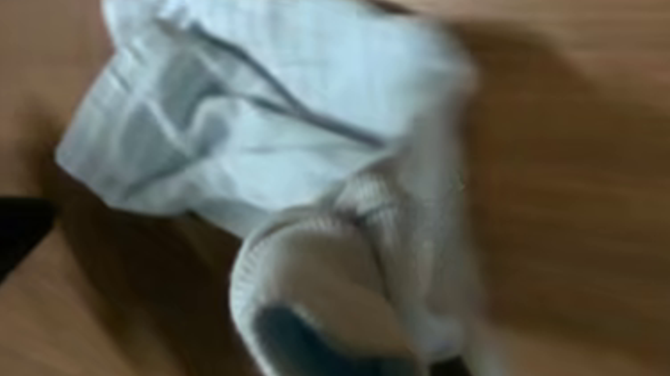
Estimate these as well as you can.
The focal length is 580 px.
Nearer to camera: the point at x=432, y=45, or the point at x=343, y=369? Format: JSON Answer: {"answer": "point at x=343, y=369"}
What depth would a depth sensor at the camera report for the point at x=537, y=81? I need it in millimetres. Roughly is fine. Format: JSON Answer: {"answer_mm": 175}
Find the distance between the point at x=70, y=307 and the camera. I need it in millimetres. Roughly is fine. Format: JSON Answer: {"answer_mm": 372}
how far past the point at x=667, y=316 is the point at x=95, y=130, depth-wise
I need it in millimetres. Roughly is fine. Format: JSON Answer: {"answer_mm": 113}
How far away does the point at x=57, y=369 sit from the point where this was shot? I need it in millimetres. Roughly is fine. Format: JSON Answer: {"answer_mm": 398}
how far apart the point at x=537, y=81 and the point at x=667, y=316
I need it in millimetres. Roughly is fine. Format: JSON Answer: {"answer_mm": 83}
Calculate the distance from the point at x=57, y=369 to the point at x=70, y=307. I need it in millimetres. Roughly is fine. Format: JSON Answer: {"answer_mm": 54}
